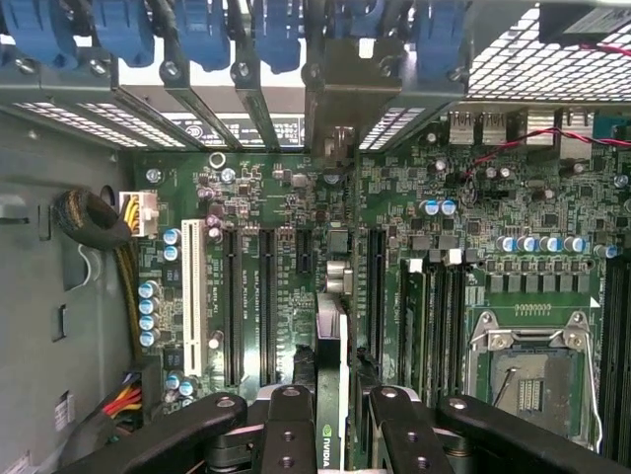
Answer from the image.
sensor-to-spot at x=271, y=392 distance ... 110 millimetres
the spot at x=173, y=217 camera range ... 219 millimetres
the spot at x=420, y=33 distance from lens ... 98 millimetres
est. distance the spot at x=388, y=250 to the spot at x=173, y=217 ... 124 millimetres
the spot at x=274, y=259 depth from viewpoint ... 221 millimetres
